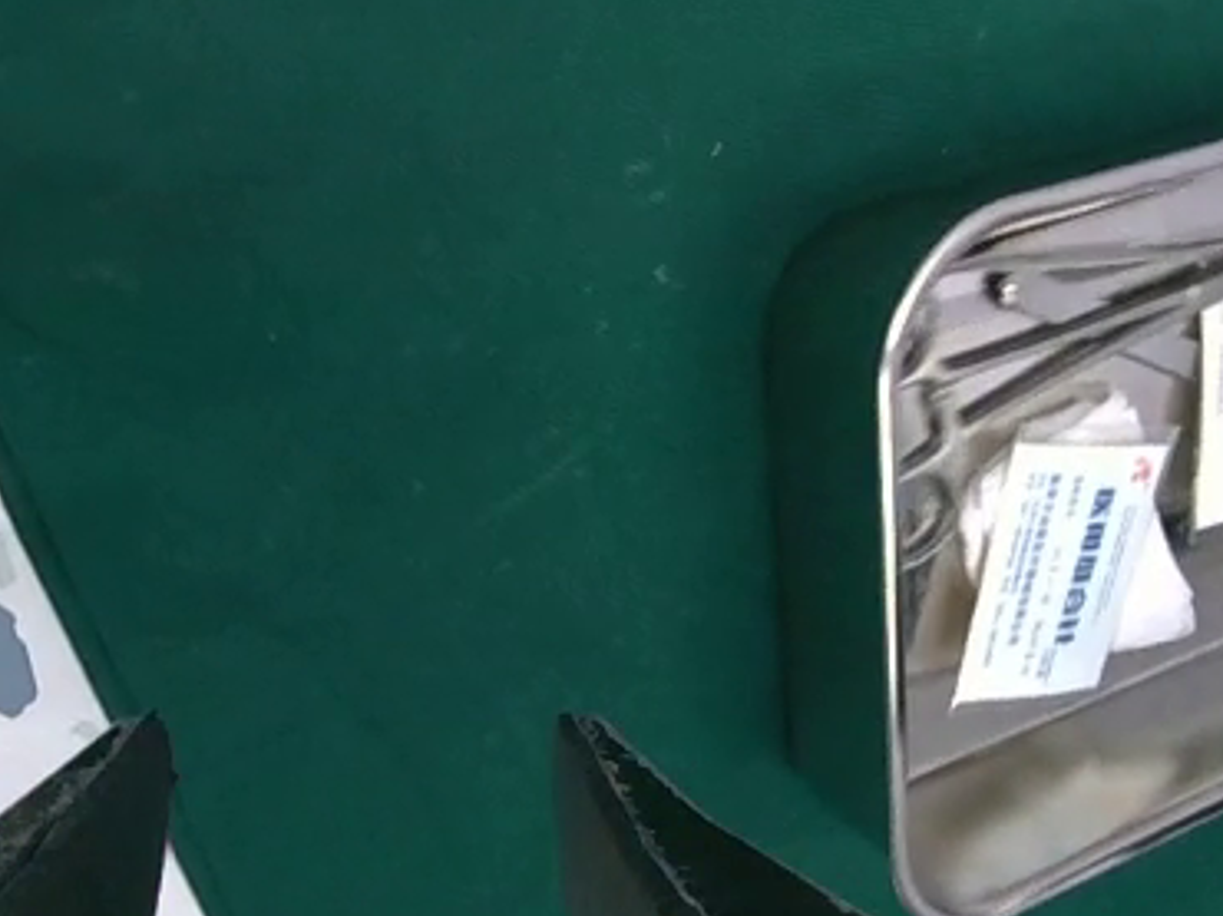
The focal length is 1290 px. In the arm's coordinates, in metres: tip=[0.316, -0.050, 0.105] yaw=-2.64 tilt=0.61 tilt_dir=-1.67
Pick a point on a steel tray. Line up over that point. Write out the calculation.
Steel tray: pixel (1013, 848)
Where the gripper would land: (188, 487)
Error right in the image ≈ 0.193 m
Error up in the image ≈ -0.108 m
Image right, in the arm's axes = (cos(yaw), sin(yaw)) = (cos(-2.64), sin(-2.64)) = (-0.877, -0.481)
Image up, in the arm's axes = (-sin(yaw), cos(yaw)) = (0.481, -0.877)
Move = error right * image right + error up * image up = 0.193 * (-0.877, -0.481) + (-0.108) * (0.481, -0.877) = (-0.221, 0.002) m
Goal = tip + move = (0.316, -0.050) + (-0.221, 0.002) = (0.095, -0.048) m
Length of the move = sqrt((-0.221)^2 + 0.002^2) = 0.221 m
Lined up before moving (within 0.02 m)? 0.221 >= 0.02, so no
